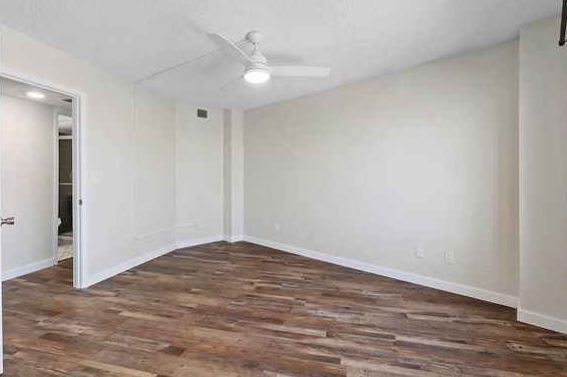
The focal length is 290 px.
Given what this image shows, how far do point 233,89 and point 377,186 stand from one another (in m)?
2.27

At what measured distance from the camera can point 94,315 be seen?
2.37m

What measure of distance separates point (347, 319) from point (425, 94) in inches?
93.7

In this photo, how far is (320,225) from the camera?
4113 millimetres

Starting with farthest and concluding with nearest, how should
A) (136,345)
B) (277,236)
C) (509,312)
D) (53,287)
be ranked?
1. (277,236)
2. (53,287)
3. (509,312)
4. (136,345)

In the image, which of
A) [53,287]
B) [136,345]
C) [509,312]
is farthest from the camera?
[53,287]

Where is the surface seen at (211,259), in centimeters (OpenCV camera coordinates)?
(-103, 101, 407)

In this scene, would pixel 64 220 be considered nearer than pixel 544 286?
No

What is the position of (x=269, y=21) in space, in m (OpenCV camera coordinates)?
(-0.11, -1.28, 2.24)

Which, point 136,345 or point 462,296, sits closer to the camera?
point 136,345

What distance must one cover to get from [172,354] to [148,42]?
99.2 inches

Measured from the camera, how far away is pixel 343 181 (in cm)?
382

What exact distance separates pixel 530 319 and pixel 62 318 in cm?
372

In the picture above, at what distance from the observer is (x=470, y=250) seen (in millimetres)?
2807

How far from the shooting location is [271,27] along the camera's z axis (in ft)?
7.64

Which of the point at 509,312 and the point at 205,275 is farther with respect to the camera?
the point at 205,275

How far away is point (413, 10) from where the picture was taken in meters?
2.12

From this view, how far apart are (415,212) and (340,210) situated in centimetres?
96

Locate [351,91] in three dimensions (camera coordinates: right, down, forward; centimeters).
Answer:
(86, -123, 370)

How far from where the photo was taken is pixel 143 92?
12.5 ft

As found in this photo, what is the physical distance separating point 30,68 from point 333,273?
3.65 metres

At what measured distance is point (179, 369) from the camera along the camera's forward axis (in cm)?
172

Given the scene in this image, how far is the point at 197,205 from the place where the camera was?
493 centimetres
